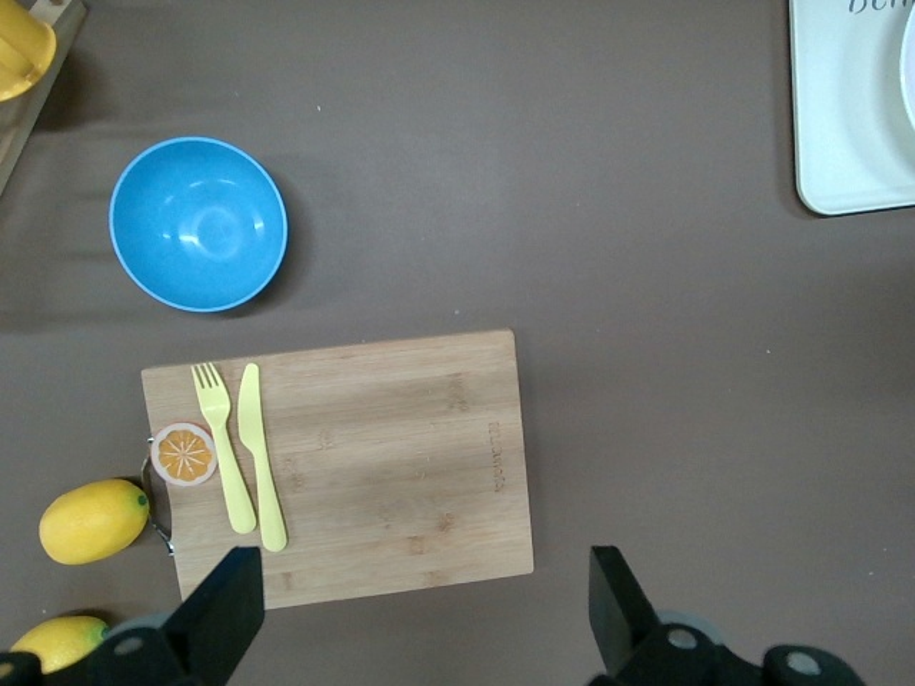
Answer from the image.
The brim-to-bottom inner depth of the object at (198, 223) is 0.042 metres.
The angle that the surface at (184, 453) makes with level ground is 1 deg.
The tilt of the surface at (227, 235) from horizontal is 1 deg.
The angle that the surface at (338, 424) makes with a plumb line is 90 deg.
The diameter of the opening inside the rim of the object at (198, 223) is 0.124 metres.
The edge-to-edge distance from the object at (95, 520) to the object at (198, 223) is 0.159 metres.
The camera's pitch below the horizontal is 82 deg.
